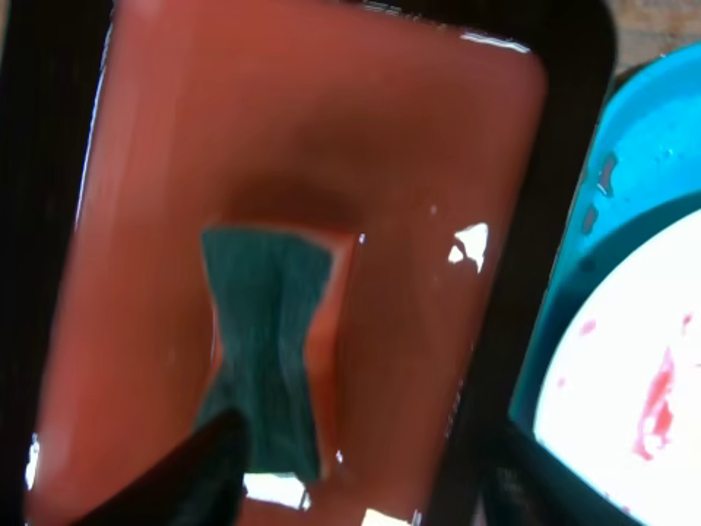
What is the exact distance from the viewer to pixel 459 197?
0.589ft

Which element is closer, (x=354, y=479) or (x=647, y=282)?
(x=647, y=282)

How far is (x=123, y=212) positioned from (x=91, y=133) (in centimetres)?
3.3

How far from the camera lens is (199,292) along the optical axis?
19.4cm

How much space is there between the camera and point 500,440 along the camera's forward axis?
0.081m

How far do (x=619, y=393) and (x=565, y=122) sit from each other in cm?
10.5

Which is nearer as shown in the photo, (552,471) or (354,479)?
(552,471)

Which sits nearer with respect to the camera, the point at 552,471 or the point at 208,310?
the point at 552,471

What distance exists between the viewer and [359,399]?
0.624 feet

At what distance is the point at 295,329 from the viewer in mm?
167

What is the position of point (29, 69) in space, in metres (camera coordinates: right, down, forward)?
(-0.110, -0.066, 0.164)

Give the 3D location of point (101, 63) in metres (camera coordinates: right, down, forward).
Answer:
(-0.098, -0.079, 0.188)

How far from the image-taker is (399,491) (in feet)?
0.629

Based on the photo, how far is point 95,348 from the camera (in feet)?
0.657

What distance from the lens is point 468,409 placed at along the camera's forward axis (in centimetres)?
18.2

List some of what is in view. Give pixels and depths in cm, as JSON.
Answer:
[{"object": "off-centre sponge", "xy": [267, 344], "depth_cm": 16.8}]

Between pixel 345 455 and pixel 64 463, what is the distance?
122 mm

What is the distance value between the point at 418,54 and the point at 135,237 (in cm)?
13.2
